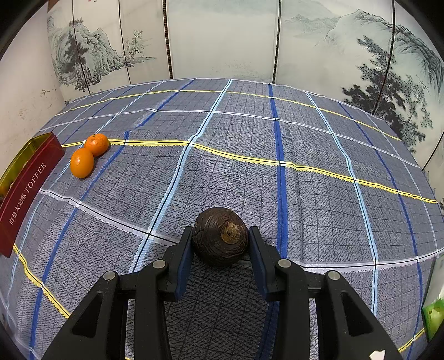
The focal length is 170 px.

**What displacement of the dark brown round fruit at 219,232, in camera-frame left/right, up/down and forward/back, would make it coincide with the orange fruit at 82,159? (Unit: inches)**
6.6 inches to the left; 2.4 inches up; 2.2 inches forward.

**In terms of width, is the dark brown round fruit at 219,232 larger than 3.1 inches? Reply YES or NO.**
NO.

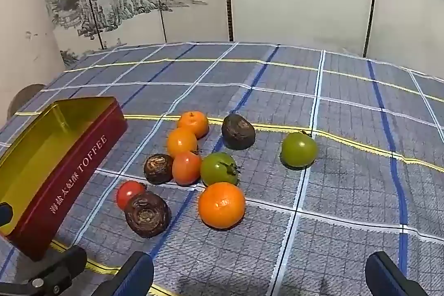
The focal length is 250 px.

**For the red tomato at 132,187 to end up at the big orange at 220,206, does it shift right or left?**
Right.

